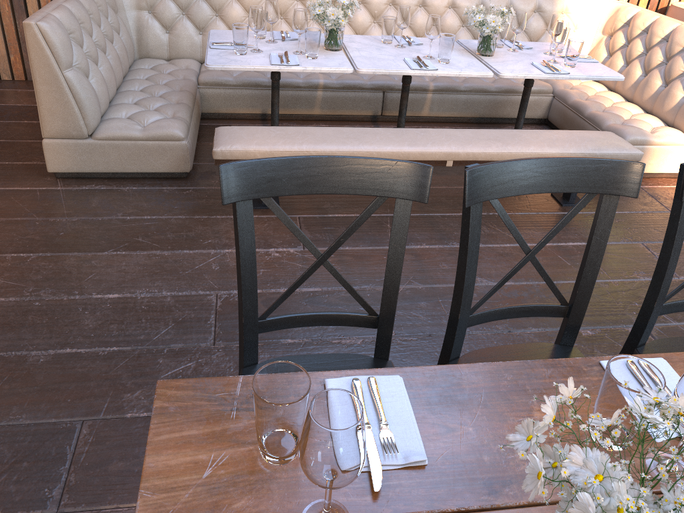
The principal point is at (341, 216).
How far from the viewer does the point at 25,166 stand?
3391 mm

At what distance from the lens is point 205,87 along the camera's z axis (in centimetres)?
409

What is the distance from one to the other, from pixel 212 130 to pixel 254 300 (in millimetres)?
2812

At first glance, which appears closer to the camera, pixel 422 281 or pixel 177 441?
pixel 177 441

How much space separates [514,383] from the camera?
1.17 meters

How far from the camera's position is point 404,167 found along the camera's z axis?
135 centimetres

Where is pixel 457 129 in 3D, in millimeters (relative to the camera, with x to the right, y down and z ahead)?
(643, -484, 3296)

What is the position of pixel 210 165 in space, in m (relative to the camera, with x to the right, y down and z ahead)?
(-0.79, -0.31, 3.57)

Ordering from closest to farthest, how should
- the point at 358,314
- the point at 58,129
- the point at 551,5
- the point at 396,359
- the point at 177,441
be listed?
the point at 177,441, the point at 358,314, the point at 396,359, the point at 58,129, the point at 551,5

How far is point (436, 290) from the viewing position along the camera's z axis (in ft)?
8.66

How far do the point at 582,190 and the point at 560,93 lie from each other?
326cm

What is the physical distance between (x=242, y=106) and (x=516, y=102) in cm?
205

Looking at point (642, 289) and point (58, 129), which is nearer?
point (642, 289)

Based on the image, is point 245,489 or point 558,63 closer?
point 245,489

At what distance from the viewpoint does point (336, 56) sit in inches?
134

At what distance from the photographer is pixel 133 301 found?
7.96 feet

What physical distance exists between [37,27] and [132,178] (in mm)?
902

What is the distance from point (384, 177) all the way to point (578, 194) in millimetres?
2611

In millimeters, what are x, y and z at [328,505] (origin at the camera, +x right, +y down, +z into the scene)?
(-19, 423, 864)

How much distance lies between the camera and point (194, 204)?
315cm

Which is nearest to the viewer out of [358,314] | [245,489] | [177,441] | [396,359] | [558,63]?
[245,489]

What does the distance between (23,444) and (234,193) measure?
1169mm

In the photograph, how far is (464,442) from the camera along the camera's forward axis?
1036 millimetres
